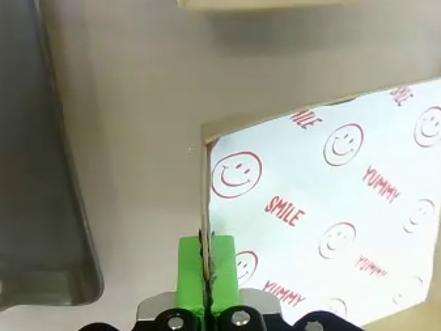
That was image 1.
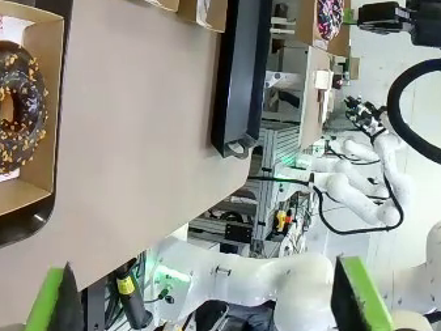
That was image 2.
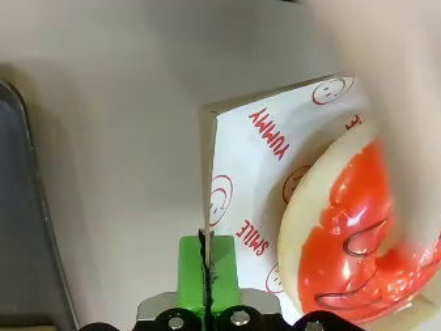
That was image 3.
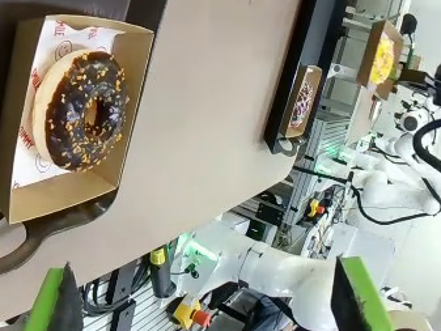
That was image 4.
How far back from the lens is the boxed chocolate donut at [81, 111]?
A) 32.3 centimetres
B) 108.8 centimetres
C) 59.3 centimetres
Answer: A)
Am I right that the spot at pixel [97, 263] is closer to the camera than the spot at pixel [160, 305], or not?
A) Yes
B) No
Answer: A)
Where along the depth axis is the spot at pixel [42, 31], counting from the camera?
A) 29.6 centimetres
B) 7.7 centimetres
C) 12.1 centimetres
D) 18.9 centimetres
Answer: A)
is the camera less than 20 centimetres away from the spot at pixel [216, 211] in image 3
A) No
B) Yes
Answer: B)
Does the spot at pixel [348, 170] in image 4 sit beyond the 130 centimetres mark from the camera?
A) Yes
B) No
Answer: A)
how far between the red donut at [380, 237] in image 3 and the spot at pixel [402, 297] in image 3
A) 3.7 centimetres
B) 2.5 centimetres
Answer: A)
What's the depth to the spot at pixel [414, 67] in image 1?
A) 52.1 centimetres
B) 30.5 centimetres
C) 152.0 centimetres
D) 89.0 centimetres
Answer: B)
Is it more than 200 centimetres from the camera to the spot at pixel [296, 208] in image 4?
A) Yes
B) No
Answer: A)
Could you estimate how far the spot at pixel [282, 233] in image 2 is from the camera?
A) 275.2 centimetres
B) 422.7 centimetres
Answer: A)
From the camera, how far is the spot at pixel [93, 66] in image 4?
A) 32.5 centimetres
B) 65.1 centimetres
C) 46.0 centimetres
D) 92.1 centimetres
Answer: A)
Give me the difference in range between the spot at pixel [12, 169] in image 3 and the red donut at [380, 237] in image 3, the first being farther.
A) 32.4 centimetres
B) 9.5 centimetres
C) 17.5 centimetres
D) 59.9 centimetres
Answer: C)
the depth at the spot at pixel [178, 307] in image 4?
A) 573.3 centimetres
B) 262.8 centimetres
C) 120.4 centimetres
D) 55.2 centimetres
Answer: C)
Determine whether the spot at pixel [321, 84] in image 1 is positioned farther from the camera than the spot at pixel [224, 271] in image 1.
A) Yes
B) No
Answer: A)
